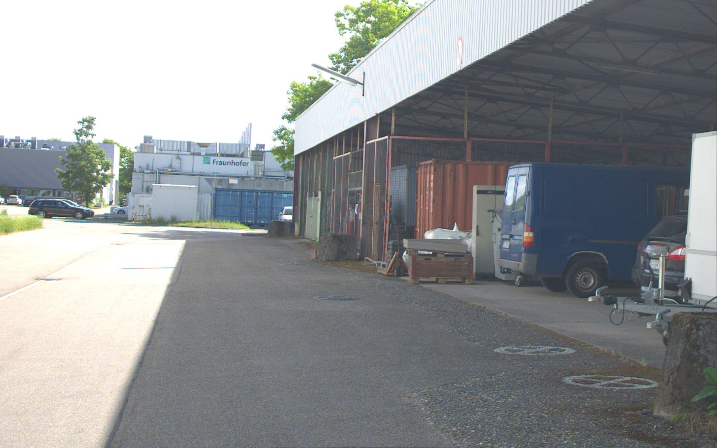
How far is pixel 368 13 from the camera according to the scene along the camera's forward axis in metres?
71.5

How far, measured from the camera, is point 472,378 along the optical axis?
11486 millimetres

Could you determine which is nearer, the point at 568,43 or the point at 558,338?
the point at 558,338

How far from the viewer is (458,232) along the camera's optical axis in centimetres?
2793

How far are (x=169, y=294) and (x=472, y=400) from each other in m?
11.5

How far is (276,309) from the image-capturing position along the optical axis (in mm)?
18348

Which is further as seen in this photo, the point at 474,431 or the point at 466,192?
the point at 466,192

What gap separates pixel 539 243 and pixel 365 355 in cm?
912

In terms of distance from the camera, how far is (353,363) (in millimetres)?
12360

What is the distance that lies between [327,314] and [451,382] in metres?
6.63

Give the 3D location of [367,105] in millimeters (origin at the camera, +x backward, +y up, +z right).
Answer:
(-37361, 3309, 337)

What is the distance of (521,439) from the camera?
843cm

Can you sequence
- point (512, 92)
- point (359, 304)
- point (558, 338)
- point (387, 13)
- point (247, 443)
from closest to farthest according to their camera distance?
point (247, 443)
point (558, 338)
point (359, 304)
point (512, 92)
point (387, 13)

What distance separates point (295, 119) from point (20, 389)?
6225cm

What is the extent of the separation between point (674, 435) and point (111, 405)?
4138mm

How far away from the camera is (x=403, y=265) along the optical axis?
2767 centimetres

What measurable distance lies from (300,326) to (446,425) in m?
7.10

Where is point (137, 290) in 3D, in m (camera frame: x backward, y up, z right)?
(-22.07, -1.22, -3.77)

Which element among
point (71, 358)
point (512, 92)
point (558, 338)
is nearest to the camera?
point (71, 358)

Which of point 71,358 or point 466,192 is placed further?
point 466,192

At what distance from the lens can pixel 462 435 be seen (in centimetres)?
858

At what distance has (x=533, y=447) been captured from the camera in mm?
8224

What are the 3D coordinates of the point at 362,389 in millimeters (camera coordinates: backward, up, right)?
(-10675, -1406, 54)
